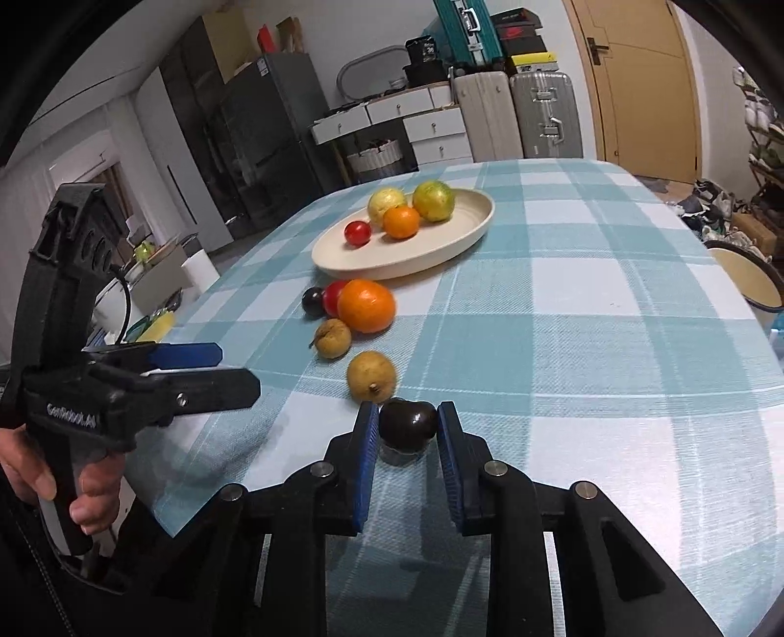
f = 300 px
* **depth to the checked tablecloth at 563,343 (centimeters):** 16.3
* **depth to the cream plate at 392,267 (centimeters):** 23.2
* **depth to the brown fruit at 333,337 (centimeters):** 19.5
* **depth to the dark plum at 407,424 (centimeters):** 11.9
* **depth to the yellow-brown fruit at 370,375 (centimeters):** 15.4
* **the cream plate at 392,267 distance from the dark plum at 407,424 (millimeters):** 145
